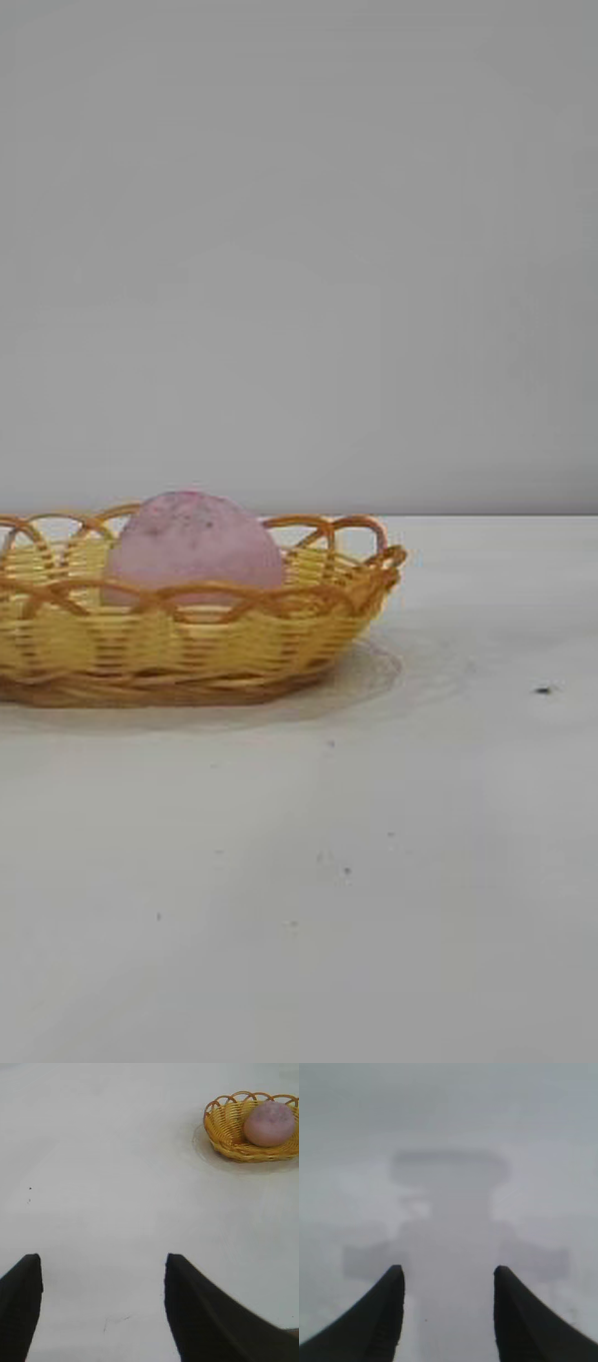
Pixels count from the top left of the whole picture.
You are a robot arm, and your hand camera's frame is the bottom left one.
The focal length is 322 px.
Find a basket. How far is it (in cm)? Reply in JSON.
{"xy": [224, 1140], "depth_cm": 42.3}
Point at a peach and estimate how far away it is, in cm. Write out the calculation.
Location: (269, 1123)
Edge pixels: (269, 1100), (269, 1146)
Apparent span = 1146 − 1100 = 46 px
Physical span ≈ 5.8 cm
Distance = focal length × physical span / apparent span = 322 × 5.8 / 46 = 40.6 cm
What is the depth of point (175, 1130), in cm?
46.4
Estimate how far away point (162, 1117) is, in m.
0.483
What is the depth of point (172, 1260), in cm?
11.3
